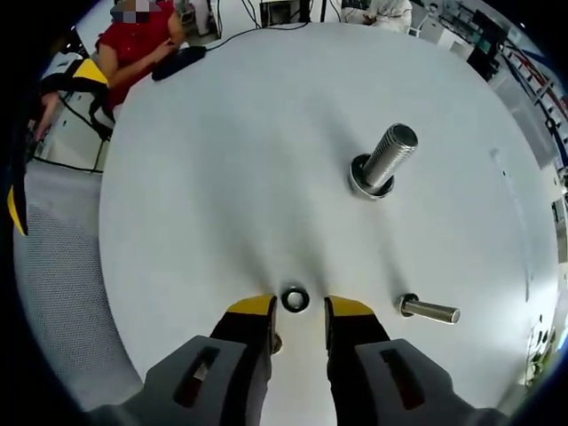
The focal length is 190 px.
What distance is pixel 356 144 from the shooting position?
0.513ft

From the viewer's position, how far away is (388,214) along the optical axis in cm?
13.9

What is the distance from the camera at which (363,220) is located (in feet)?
0.45

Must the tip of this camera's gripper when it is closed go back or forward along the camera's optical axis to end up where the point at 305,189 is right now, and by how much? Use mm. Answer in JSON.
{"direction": "forward", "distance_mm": 20}

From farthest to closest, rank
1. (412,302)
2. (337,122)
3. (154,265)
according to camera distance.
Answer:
1. (337,122)
2. (154,265)
3. (412,302)

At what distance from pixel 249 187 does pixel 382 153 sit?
0.10 metres

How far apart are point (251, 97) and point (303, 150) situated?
9.6cm

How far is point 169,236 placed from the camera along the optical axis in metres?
0.14

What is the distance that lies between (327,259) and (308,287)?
0.94 inches

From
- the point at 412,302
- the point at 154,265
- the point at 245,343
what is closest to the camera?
the point at 245,343

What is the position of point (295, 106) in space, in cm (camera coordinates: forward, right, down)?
(17.0, 0.5, -11.4)

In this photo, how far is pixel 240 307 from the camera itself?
0.09 metres

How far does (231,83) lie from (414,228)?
10.23 inches

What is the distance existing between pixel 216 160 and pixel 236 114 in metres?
0.06

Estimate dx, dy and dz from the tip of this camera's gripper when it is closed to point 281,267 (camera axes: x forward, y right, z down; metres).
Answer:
(0.006, -0.011, -0.026)

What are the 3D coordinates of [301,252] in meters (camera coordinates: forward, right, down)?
(0.133, 0.007, 0.026)

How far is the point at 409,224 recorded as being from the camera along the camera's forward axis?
0.14 m

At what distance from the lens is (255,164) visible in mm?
153

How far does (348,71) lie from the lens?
0.626 feet

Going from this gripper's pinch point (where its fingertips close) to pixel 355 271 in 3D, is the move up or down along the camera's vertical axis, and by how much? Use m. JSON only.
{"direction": "up", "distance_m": 0.022}

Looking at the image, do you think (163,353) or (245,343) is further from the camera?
(163,353)

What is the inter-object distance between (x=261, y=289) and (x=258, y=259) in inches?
0.87

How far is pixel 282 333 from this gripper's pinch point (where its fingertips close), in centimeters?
2.6

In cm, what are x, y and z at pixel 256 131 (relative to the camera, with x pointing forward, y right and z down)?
(16.2, -3.3, -8.0)

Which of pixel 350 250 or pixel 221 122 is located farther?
pixel 221 122

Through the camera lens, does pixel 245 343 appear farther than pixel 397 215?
No

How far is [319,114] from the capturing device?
0.17 m
